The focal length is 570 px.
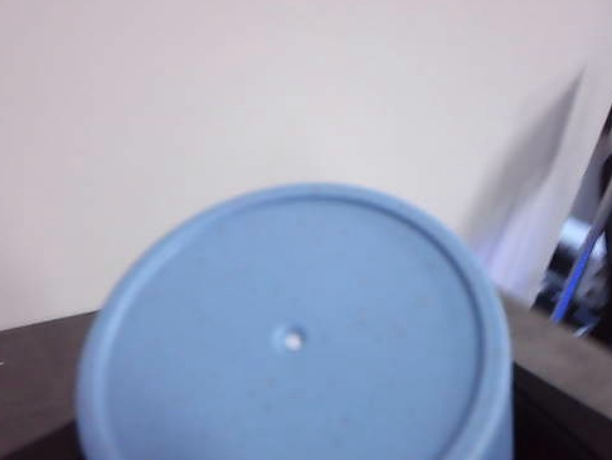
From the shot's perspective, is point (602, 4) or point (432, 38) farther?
point (602, 4)

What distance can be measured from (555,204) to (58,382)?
48.45 inches

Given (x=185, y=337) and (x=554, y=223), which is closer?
(x=185, y=337)

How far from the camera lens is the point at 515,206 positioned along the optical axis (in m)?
1.302

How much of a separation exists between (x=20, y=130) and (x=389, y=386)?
60.4 centimetres

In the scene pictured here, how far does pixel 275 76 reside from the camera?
2.456 ft

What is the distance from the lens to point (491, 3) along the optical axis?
3.073 ft

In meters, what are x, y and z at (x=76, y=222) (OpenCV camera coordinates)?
(-0.258, -0.008, 0.661)

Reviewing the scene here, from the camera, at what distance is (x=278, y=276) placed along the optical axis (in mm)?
88

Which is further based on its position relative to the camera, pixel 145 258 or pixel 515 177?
pixel 515 177

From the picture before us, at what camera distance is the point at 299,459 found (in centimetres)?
7.0

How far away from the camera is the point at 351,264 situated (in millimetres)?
88

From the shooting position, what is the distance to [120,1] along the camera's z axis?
601 millimetres

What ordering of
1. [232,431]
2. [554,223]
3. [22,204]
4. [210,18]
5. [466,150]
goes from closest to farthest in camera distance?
[232,431]
[22,204]
[210,18]
[466,150]
[554,223]

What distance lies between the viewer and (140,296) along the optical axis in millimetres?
89

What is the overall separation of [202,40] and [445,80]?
45.0 centimetres

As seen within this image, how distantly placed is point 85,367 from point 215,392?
0.065ft

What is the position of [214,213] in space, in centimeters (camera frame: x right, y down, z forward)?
(-1.5, -0.3, 9.7)

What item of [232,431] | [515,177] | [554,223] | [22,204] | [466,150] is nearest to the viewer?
[232,431]

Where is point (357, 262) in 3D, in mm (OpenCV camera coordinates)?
(8, 5, 88)

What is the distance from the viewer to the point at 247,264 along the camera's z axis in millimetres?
90

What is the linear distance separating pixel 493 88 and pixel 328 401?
106.4 centimetres
